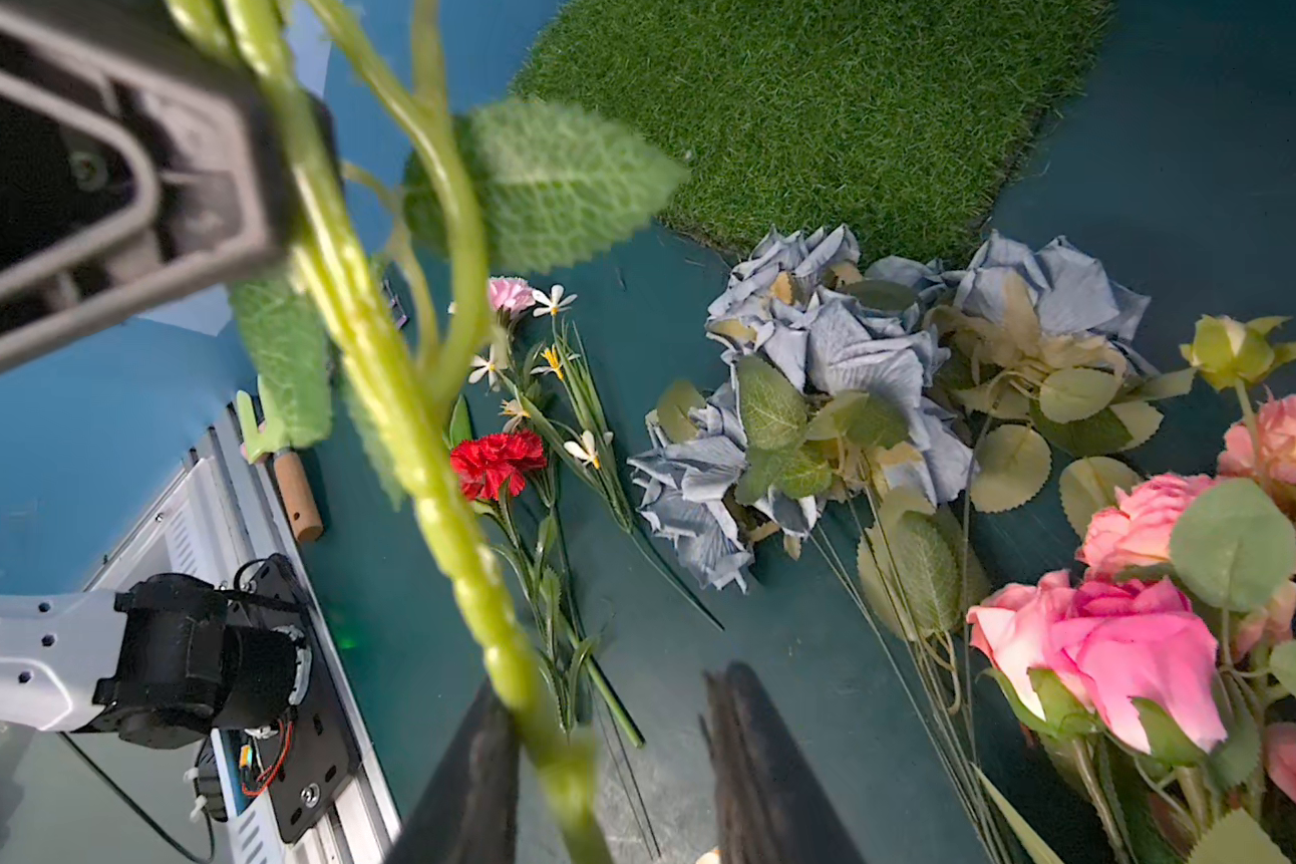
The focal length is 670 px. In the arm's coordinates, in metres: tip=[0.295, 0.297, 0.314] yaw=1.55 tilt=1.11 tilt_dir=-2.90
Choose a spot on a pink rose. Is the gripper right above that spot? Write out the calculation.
Pink rose: pixel (1127, 646)
Where the gripper would land: (910, 788)
Gap right in the picture ~ 0.094 m
Gap up in the picture ~ 0.040 m
Picture right, in the arm's axes = (cos(yaw), sin(yaw)) = (cos(1.55), sin(1.55)) = (0.021, 1.000)
Picture up, in the arm's axes = (-sin(yaw), cos(yaw)) = (-1.000, 0.021)
Move = gap right * picture right + gap up * picture up = 0.094 * (0.021, 1.000) + 0.040 * (-1.000, 0.021) = (-0.038, 0.095) m
Goal = tip + move = (0.295, 0.297) + (-0.038, 0.095) = (0.257, 0.392) m
Distance to move = sqrt((-0.038)**2 + 0.095**2) = 0.102 m
Lined up (within 0.02 m)? 0.102 >= 0.02, so no
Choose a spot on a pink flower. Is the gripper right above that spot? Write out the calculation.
Pink flower: pixel (1127, 537)
Where the gripper would land: (910, 788)
Gap right in the picture ~ 0.109 m
Gap up in the picture ~ 0.080 m
Picture right, in the arm's axes = (cos(yaw), sin(yaw)) = (cos(1.55), sin(1.55)) = (0.021, 1.000)
Picture up, in the arm's axes = (-sin(yaw), cos(yaw)) = (-1.000, 0.021)
Move = gap right * picture right + gap up * picture up = 0.109 * (0.021, 1.000) + 0.080 * (-1.000, 0.021) = (-0.078, 0.111) m
Goal = tip + move = (0.295, 0.297) + (-0.078, 0.111) = (0.217, 0.408) m
Distance to move = sqrt((-0.078)**2 + 0.111**2) = 0.136 m
Lined up (within 0.02 m)? 0.136 >= 0.02, so no
